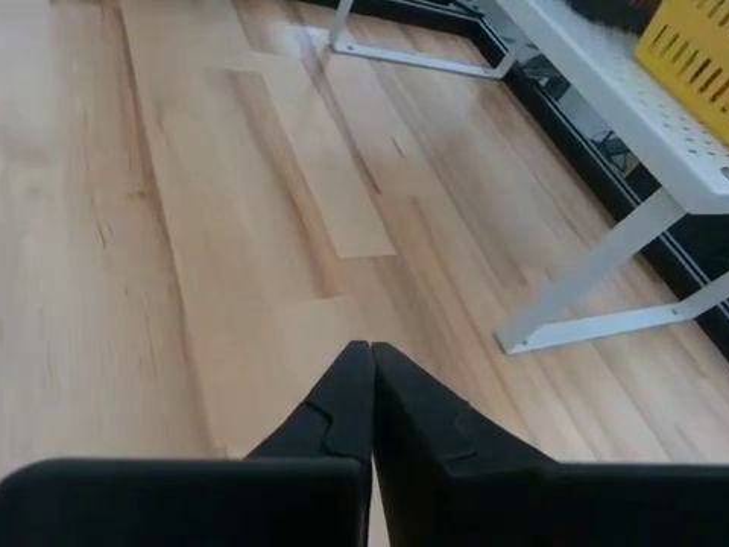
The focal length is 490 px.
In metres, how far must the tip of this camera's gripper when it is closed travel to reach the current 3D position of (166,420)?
0.125

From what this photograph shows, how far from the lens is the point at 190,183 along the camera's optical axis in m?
0.275

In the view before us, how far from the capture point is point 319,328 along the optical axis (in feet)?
0.826

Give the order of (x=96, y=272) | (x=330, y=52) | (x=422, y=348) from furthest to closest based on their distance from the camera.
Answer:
(x=330, y=52), (x=422, y=348), (x=96, y=272)

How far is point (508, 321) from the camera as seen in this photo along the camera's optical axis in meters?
0.314

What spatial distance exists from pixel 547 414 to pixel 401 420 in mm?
237

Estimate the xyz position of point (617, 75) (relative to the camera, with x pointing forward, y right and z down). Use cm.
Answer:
(23.7, 11.7, -9.2)

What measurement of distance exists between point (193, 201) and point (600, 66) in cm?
21.4

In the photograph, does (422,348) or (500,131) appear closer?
(422,348)

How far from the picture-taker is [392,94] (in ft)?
1.416

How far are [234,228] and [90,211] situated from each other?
7.3 centimetres

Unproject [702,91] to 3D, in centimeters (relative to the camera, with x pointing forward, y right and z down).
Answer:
(23.7, 15.5, -8.4)

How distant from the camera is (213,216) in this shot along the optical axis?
10.51 inches

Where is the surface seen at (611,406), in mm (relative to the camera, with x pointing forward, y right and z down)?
(306, 149, 80)

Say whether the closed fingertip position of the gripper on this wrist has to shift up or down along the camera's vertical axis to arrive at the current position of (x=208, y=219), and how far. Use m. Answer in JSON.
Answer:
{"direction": "up", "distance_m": 0.049}

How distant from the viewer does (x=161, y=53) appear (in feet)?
1.102

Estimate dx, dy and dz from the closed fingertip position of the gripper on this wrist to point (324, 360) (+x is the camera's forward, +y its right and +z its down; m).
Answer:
(0.132, -0.023, 0.024)

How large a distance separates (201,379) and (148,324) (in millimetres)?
35

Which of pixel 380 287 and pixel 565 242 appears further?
pixel 565 242

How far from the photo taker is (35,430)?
17.1 centimetres

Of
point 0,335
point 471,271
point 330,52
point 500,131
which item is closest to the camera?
point 0,335

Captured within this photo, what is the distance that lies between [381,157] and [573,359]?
19.0 cm

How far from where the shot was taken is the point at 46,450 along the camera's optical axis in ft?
0.555

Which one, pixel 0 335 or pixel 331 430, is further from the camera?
pixel 0 335

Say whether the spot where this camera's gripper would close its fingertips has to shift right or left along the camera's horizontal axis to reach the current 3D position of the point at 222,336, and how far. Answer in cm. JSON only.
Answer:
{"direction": "left", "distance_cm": 6.9}

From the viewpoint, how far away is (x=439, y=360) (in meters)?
0.272

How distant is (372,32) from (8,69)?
13.05 inches
